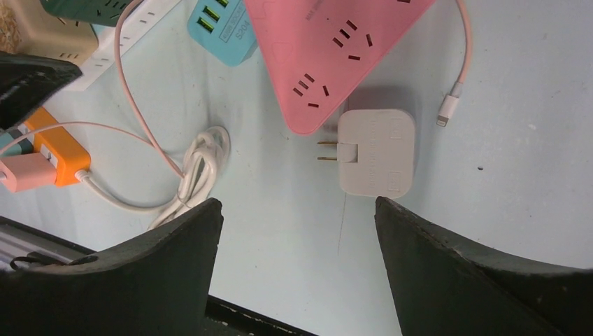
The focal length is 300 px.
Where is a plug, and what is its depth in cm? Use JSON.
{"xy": [375, 159], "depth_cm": 21.8}
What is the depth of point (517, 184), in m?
0.197
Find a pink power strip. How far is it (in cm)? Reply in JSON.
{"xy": [326, 38], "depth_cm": 18.7}
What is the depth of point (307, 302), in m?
0.292
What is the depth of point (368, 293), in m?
0.261
